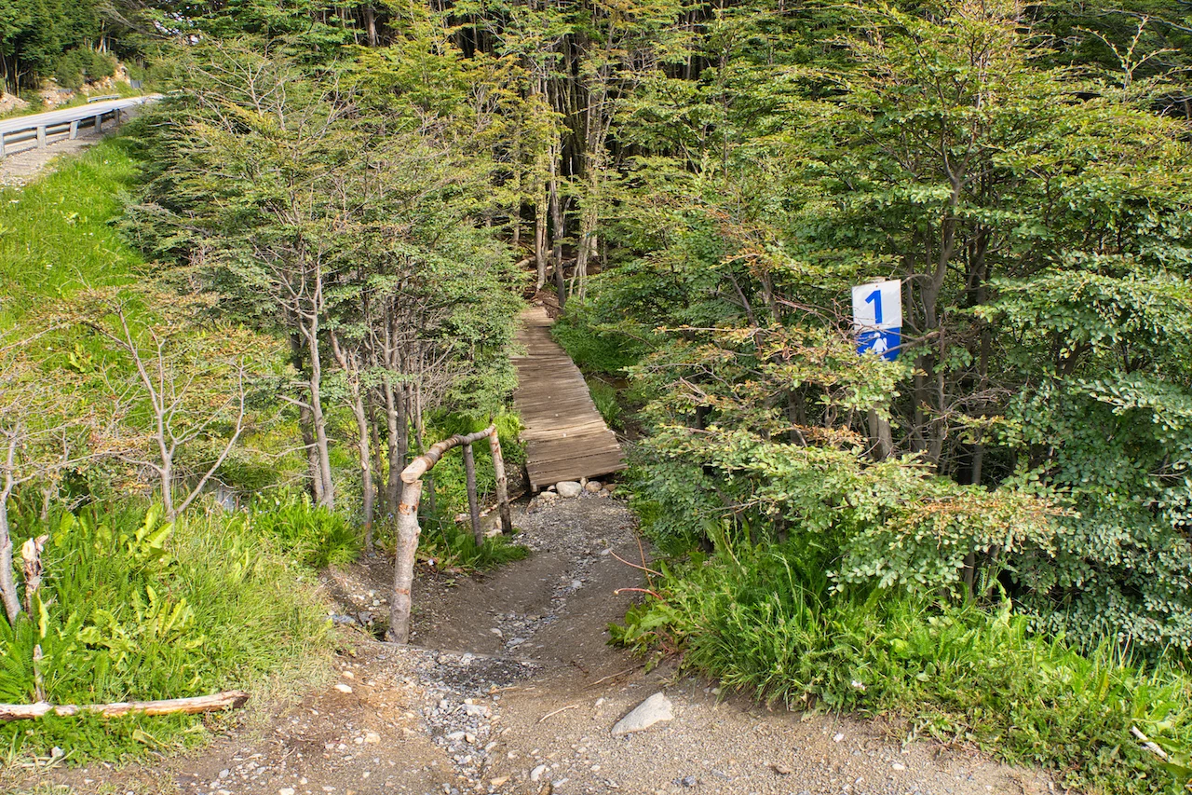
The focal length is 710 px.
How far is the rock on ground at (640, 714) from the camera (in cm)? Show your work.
Endpoints: (611, 731), (672, 708)
Actual size ~ 30.2 cm
Apparent size = sqrt((672 - 611)**2 + (731 - 708)**2) = 65 px
Distance = focal length * actual size / apparent size = 710 * 30.2 / 65 = 329.9 cm
